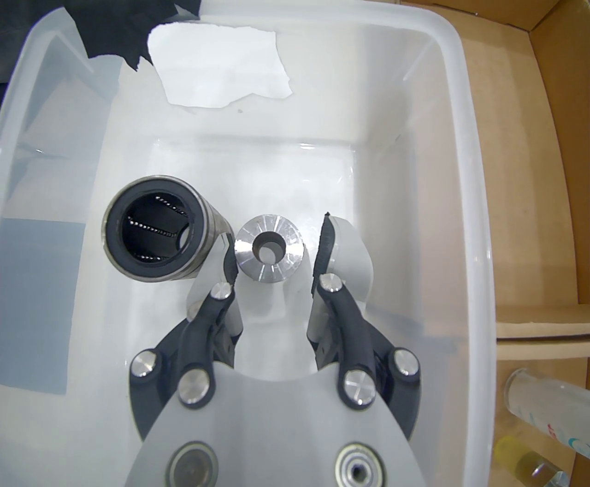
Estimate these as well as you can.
- How far are the larger linear bearing at (154, 227) and the small silver metal bushing at (281, 264) from each other in cm?
- 7.5 centimeters.
- Depth estimate for the small silver metal bushing, please. I need it in cm.
- 12.0 centimeters.
- Is the small silver metal bushing's width bigger than 2 centimeters?
- Yep.
